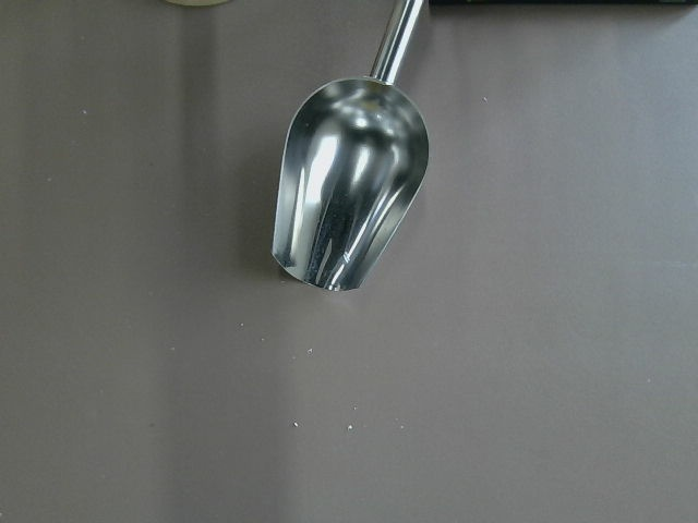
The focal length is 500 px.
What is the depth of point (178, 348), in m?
0.374
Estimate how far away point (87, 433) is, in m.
0.373
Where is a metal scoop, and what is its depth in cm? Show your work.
Position in the image: (357, 142)
Endpoints: (289, 129), (428, 154)
Size in the image = sqrt((428 - 289)^2 + (154 - 129)^2) = 141 px
True size: about 9.3 cm
Distance from the camera = focal length * true size / size in the image = 500 * 9.3 / 141 = 33.0 cm
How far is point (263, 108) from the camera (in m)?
0.379
